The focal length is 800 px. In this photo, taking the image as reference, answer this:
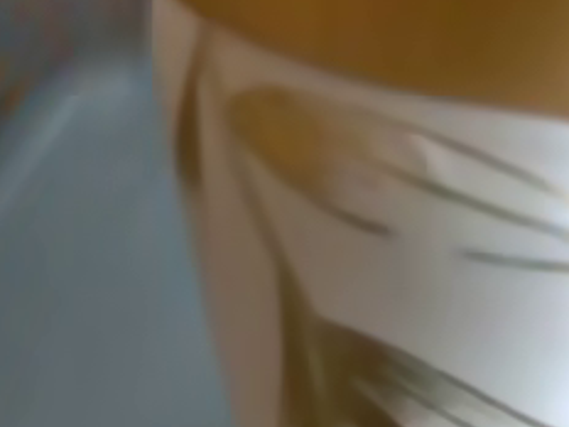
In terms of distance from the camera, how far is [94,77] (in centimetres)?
36.7

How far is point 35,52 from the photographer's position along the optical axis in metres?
0.360

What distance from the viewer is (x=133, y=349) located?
36.1 centimetres

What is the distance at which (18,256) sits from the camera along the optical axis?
360 mm

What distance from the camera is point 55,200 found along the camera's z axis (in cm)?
36.2

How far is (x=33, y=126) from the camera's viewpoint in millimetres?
360

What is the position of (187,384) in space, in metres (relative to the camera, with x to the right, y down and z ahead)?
(-0.042, 0.076, 0.361)

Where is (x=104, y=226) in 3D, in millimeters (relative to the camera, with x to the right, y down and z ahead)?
(-78, 6, 364)

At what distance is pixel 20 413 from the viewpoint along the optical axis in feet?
1.165

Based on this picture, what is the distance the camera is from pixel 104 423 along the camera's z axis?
357mm

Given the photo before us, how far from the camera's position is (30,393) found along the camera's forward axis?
0.356m

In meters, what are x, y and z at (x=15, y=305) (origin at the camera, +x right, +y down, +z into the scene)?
(-0.113, 0.040, 0.359)
